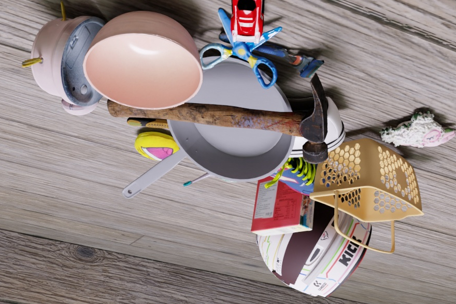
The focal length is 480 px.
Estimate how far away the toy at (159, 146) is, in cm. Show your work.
Opposite edges: (136, 137), (178, 149)
True size parallel to the image plane ≈ 9.0 cm
Apparent size = √((178 - 136)² + (149 - 137)²) = 44 px
Depth = focal length × true size / apparent size = 480 × 9.0 / 44 = 98.2 cm
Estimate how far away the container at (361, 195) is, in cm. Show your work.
Opposite edges: (335, 148), (422, 215)
True size parallel to the image plane ≈ 19.0 cm
Apparent size = √((422 - 335)² + (215 - 148)²) = 110 px
Depth = focal length × true size / apparent size = 480 × 19.0 / 110 = 82.9 cm
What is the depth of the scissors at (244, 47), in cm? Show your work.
Opposite edges: (199, 51), (277, 76)
True size parallel to the image plane ≈ 10.5 cm
Apparent size = √((277 - 199)² + (76 - 51)²) = 82 px
Depth = focal length × true size / apparent size = 480 × 10.5 / 82 = 61.5 cm
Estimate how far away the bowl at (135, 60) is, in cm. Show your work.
Opposite edges: (83, 64), (200, 64)
True size parallel to the image plane ≈ 15.2 cm
Apparent size = 200 - 83 = 117 px
Depth = focal length × true size / apparent size = 480 × 15.2 / 117 = 62.4 cm
